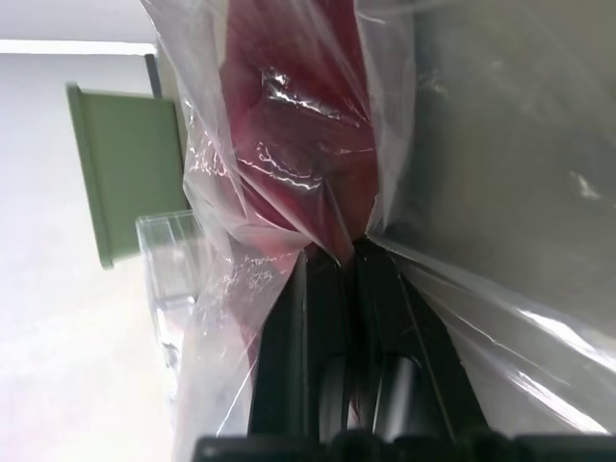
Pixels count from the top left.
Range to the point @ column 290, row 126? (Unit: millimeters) 95 mm
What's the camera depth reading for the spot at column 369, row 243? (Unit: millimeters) 86 mm
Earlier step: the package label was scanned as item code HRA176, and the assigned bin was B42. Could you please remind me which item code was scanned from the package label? HRA176
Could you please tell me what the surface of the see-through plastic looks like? It is wrinkled, with bright, shiny highlights along its folds.
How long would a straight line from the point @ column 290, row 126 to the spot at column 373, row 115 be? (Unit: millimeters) 22 mm
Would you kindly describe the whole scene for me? Black gripper fingers reach in from the bottom edge towards clear, crinkled plastic with something dark red behind or inside it. To the left there is a green, box-like object and a clear container against a pale background.
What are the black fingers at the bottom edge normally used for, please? Gripping and holding objects
